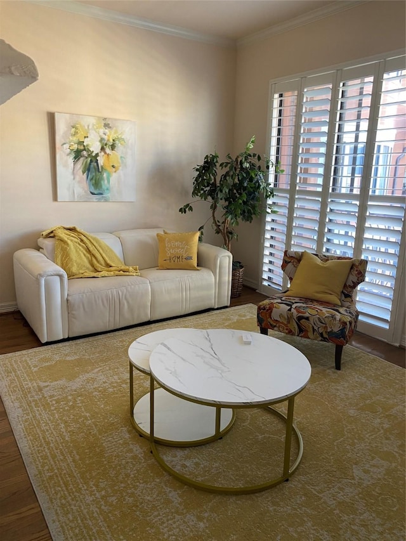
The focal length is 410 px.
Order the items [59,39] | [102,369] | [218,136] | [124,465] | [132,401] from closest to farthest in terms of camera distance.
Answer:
[124,465] < [132,401] < [102,369] < [59,39] < [218,136]

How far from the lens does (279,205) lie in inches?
173

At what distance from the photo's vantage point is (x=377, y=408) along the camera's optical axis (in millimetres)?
2510

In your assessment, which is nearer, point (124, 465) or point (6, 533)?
point (6, 533)

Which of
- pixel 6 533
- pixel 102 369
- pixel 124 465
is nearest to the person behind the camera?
pixel 6 533

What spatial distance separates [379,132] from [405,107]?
0.83ft

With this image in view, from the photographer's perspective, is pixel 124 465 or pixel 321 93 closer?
pixel 124 465

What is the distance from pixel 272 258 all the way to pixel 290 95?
169 centimetres

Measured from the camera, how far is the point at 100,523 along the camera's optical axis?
164 cm

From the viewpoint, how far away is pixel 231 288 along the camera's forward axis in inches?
177

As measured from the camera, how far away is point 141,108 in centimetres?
430

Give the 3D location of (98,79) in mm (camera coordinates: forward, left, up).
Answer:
(3990, 1020, 1854)

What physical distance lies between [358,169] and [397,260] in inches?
34.0

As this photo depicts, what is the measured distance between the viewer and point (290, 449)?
209cm

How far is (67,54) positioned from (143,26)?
0.87 metres

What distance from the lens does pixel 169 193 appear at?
467 centimetres

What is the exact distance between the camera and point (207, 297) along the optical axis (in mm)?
4059

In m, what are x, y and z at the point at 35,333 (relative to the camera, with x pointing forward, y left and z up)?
(3.34, 1.36, -0.51)

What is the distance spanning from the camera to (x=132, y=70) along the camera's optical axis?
417cm

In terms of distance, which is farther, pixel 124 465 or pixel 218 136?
pixel 218 136

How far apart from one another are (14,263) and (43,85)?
164cm

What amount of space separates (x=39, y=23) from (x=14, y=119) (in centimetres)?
86

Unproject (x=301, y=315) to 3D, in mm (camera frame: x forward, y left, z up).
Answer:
(3031, -728, -332)
